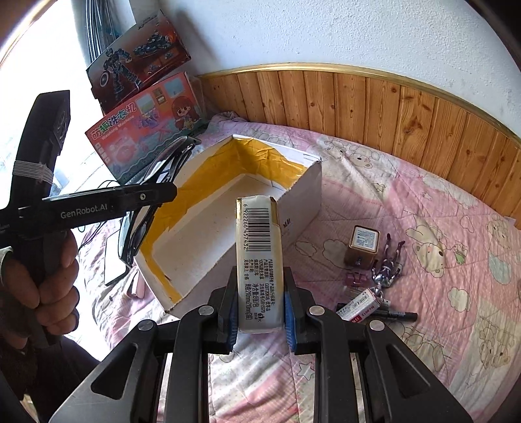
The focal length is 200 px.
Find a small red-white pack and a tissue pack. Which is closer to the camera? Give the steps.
Small red-white pack: at (359, 305), depth: about 21.4 cm
Tissue pack: at (259, 257), depth: about 10.0 cm
Compare the depths: 10.0 < 21.4
Closer to the camera: tissue pack
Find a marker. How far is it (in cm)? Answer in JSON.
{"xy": [394, 313], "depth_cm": 21.8}
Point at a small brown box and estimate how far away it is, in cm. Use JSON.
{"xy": [363, 247], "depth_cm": 26.3}
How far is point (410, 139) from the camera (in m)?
0.377
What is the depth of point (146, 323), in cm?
6.4
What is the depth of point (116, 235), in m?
0.462
